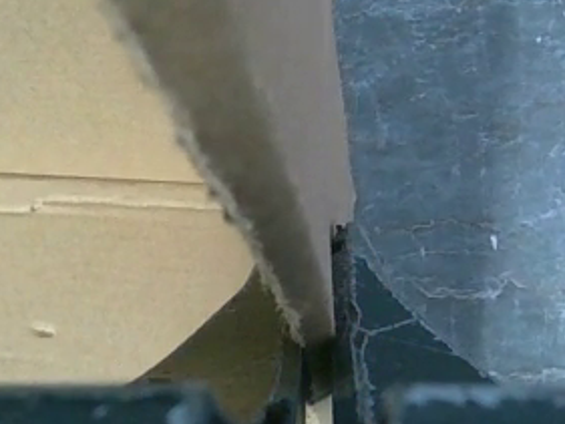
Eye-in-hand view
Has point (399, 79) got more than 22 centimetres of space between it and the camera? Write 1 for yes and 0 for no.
1
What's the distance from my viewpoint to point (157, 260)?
20.9 centimetres
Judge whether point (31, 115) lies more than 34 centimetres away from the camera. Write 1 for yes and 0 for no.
0
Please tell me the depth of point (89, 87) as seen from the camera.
18.3 centimetres
